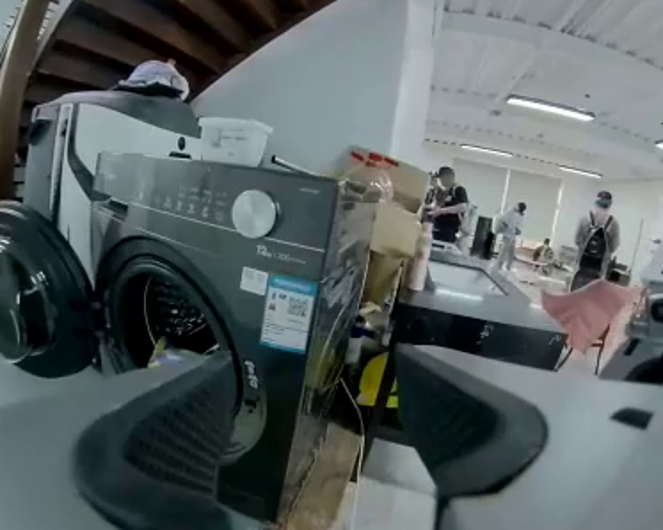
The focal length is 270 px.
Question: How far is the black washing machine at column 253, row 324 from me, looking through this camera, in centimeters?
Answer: ~39.0 cm

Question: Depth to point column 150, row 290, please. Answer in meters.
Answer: ~0.645 m

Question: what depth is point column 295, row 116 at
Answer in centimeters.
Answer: ~173.0 cm

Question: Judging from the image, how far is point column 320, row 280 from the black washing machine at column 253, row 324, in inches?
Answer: ~5.0 in

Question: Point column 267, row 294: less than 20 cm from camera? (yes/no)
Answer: no

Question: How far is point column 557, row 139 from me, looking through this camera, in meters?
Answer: ~3.430 m

